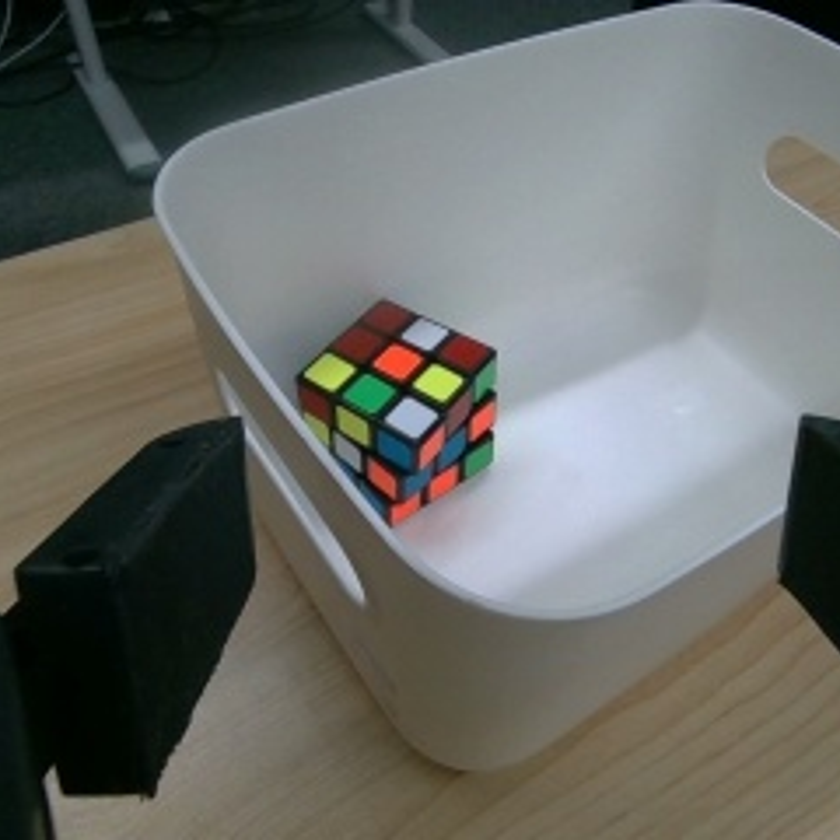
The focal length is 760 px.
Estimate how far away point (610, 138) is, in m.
0.332
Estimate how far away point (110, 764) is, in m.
0.070
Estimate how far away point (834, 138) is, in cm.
30.2
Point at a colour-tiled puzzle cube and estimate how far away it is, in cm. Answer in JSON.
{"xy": [397, 383], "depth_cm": 28.2}
